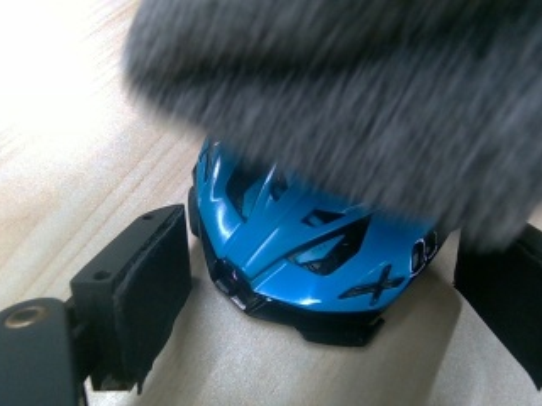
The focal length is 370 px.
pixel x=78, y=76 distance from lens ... 15 centimeters
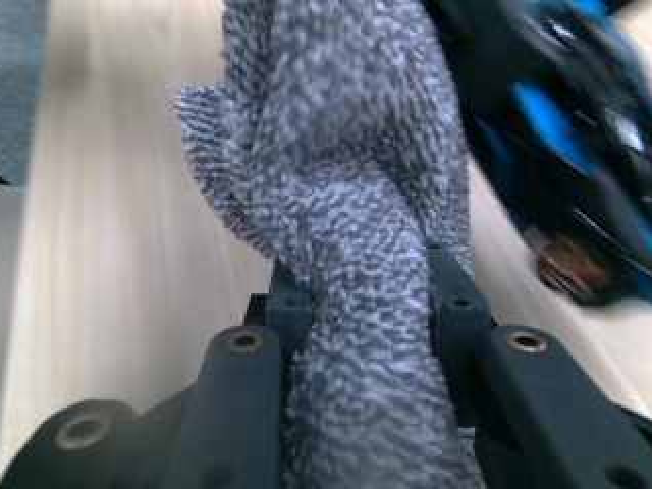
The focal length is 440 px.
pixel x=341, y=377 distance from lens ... 7 centimeters
